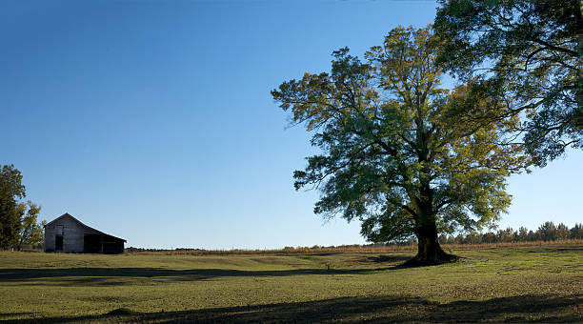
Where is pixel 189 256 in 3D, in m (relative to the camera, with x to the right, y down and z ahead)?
(-11.33, 10.48, 49.62)

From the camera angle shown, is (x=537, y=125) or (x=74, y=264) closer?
(x=537, y=125)

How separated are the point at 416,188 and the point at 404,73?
32.5 ft

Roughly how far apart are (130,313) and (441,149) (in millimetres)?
29811

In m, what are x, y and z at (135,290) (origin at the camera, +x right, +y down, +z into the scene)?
(-6.57, 5.40, 18.92)

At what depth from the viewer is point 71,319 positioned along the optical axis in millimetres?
10891

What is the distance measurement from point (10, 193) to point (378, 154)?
6053 cm

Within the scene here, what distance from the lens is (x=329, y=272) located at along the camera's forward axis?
31.8 meters

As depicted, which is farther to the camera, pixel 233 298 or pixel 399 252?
pixel 399 252

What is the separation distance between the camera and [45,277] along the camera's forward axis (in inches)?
987

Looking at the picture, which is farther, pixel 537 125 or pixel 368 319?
pixel 537 125

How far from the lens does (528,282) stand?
1659 cm

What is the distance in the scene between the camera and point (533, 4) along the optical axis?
18.6 m

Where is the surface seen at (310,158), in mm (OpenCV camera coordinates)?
(1521, -273, 36750)

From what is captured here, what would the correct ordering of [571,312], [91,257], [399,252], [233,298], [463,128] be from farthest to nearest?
[399,252]
[91,257]
[463,128]
[233,298]
[571,312]

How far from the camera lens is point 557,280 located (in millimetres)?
16672

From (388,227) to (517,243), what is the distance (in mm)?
29403

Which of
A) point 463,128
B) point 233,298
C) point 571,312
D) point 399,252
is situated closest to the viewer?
point 571,312

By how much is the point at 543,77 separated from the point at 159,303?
18334mm

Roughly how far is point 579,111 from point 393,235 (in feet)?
73.9

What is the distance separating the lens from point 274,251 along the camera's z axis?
221 ft

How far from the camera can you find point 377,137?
3484cm

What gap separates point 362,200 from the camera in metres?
34.1
